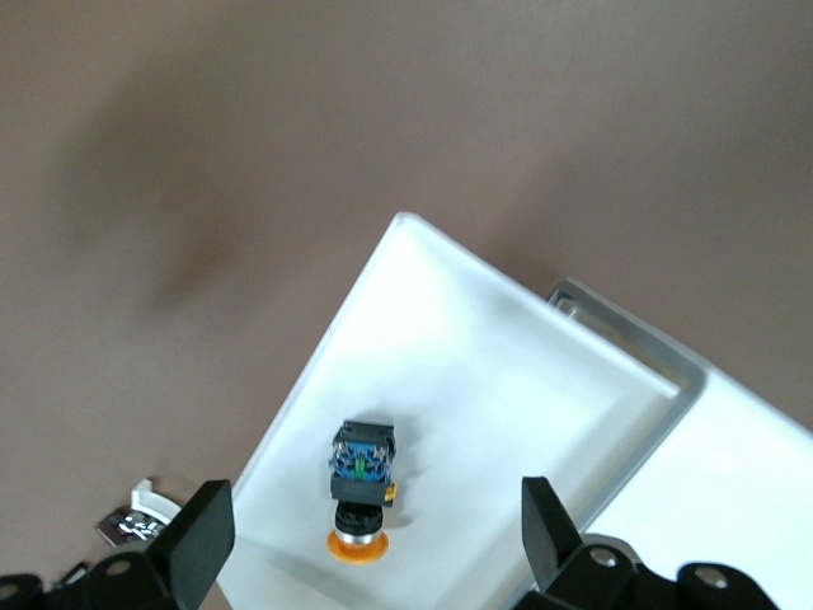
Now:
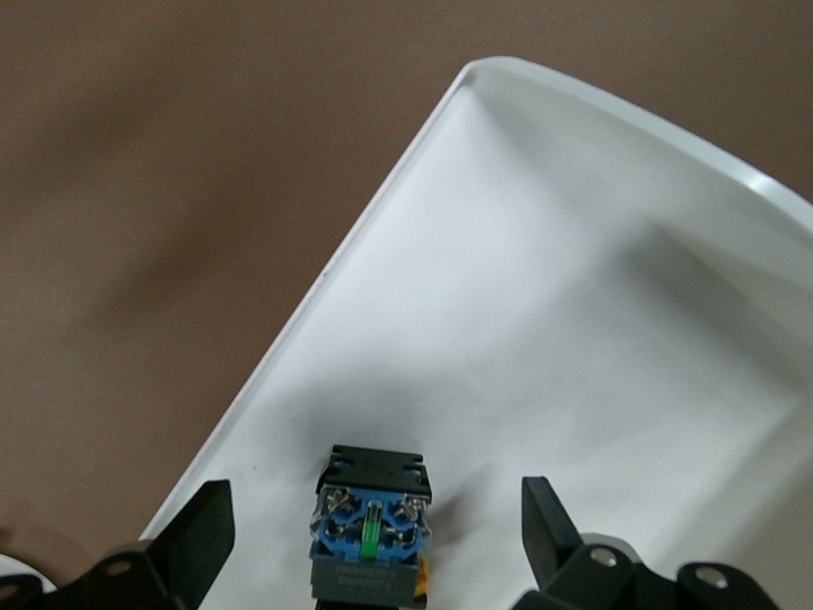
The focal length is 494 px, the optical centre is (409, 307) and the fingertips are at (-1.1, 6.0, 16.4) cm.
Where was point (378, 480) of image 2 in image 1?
[363, 439]
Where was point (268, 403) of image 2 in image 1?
[307, 398]
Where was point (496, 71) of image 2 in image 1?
[412, 219]
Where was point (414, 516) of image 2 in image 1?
[382, 458]
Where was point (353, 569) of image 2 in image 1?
[351, 485]
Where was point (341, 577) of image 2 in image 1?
[345, 489]
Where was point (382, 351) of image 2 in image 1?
[368, 368]
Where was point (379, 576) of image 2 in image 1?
[364, 488]
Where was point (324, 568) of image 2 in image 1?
[336, 484]
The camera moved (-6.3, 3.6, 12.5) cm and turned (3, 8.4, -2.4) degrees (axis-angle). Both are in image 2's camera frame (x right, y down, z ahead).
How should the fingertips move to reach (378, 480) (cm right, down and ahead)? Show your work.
Match in image 1: (363, 439)
Lens distortion: small
Without the rotation = (363, 439) rotated by (-3, -8.4, 2.4) degrees = (281, 467)
Shift in x = 281 - 378 = -97 px
Pixels from centre = 281 - 409 = -128 px
Depth = (focal length · move right - pixels from centre · move ahead) / shift = (494 · (-6.3) - (-128) · 12.5) / (-97) = (-3112.2 - (-1600)) / (-97) = -1512.2 / (-97) = 15.6 cm
Right of the camera = (x - centre x) · depth / focal length = (378 - 409) · 15.6 / 494 = -1.0 cm
Down from the camera = (y - centre y) · depth / focal length = (480 - 307) · 15.6 / 494 = 5.5 cm
From the fingertips = (right, down, depth) - fingertips = (-1.0, 5.5, 15.6) - (-1.1, 6.0, 16.4) = (0.1, -0.5, -0.8) cm
Between the fingers? yes
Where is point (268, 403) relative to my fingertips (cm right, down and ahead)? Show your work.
Match in image 1: (307, 398)
Lens distortion: small
Without the rotation = (307, 398) rotated by (-3, -8.4, 2.4) degrees = (222, 423)
Shift in x = 222 - 268 = -46 px
Pixels from centre = 222 - 409 = -187 px
Depth = (focal length · move right - pixels from centre · move ahead) / shift = (494 · (-6.3) - (-187) · 12.5) / (-46) = (-3112.2 - (-2337.5)) / (-46) = -774.7 / (-46) = 16.8 cm
Right of the camera = (x - centre x) · depth / focal length = (268 - 409) · 16.8 / 494 = -4.8 cm
Down from the camera = (y - centre y) · depth / focal length = (403 - 307) · 16.8 / 494 = 3.3 cm
From the fingertips = (right, down, depth) - fingertips = (-4.8, 3.3, 16.8) - (-1.1, 6.0, 16.4) = (-3.7, -2.7, 0.4) cm
Between the fingers? no
